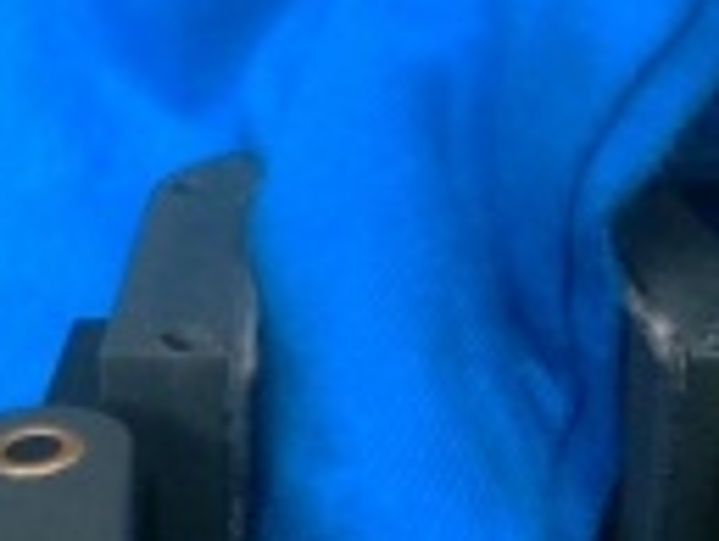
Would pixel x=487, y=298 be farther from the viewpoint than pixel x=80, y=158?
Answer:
Nope
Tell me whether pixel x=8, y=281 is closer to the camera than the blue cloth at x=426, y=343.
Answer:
Nope
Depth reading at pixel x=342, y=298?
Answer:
3.3 inches
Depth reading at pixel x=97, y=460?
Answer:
2.6 inches
